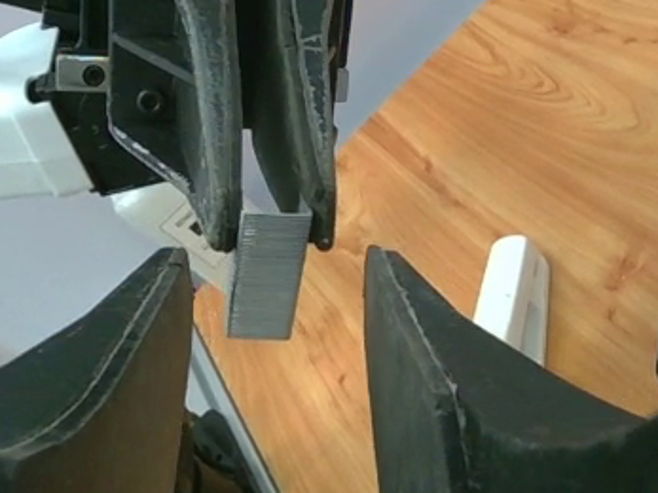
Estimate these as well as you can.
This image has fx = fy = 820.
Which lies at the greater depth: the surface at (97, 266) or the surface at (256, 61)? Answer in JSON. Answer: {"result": "surface at (97, 266)"}
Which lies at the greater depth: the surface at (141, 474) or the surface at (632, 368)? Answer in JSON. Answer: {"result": "surface at (632, 368)"}
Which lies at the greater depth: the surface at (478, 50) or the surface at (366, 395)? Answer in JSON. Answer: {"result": "surface at (478, 50)"}
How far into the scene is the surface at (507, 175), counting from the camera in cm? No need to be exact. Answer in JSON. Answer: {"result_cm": 65}
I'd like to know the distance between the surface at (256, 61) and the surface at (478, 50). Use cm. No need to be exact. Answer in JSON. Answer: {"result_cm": 62}
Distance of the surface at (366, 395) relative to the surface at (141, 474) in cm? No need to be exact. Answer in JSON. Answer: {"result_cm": 53}
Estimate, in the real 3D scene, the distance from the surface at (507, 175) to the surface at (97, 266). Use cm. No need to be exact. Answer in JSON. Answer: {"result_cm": 42}
